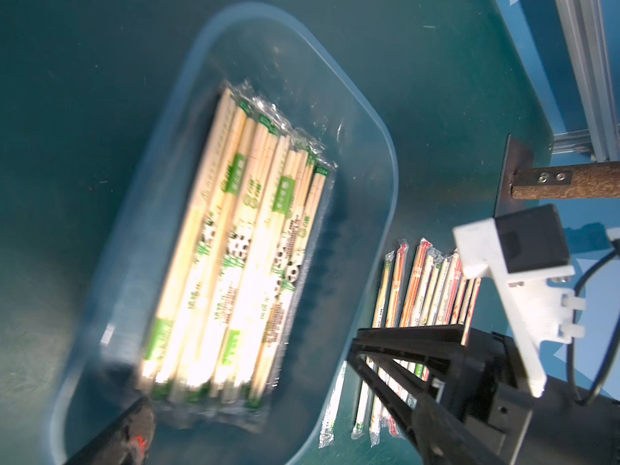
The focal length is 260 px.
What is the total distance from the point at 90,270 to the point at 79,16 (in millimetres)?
128

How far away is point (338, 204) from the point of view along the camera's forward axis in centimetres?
24.9

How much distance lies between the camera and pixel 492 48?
1.365ft

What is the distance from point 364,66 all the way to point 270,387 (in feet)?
0.972

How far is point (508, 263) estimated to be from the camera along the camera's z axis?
0.145 metres

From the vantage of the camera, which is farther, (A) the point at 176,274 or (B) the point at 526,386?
(A) the point at 176,274

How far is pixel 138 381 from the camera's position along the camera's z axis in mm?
163

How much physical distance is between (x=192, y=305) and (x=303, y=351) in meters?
0.110

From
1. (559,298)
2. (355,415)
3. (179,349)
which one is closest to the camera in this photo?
(559,298)

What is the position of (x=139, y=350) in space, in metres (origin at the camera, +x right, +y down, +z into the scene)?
(-0.115, 0.074, 0.162)

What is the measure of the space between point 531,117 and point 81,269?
726 mm

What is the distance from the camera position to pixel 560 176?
1.577 ft

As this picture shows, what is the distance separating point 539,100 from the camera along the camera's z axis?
0.560 meters

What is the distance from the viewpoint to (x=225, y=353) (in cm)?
19.7

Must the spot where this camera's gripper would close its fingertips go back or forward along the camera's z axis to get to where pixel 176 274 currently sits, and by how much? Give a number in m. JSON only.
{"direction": "forward", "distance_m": 0.073}

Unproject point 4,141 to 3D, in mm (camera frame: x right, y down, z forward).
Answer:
(-150, -42, 114)

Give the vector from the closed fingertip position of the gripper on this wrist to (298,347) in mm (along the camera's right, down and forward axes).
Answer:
(-3, 46, 144)

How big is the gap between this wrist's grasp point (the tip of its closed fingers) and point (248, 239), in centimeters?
12.0

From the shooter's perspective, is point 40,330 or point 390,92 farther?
point 390,92

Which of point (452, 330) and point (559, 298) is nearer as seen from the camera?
point (559, 298)

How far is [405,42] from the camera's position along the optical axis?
0.962ft

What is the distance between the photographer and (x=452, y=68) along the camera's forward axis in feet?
1.168

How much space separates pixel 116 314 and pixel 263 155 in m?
0.141

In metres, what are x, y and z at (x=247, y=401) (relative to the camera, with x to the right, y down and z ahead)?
(-0.054, 0.136, 0.215)

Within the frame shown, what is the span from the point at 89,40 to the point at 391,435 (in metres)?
0.508

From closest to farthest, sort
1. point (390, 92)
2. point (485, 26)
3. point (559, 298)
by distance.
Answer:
point (559, 298) → point (390, 92) → point (485, 26)

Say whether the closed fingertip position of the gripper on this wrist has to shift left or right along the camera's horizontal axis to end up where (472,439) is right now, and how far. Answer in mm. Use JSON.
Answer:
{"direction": "right", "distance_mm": 53}
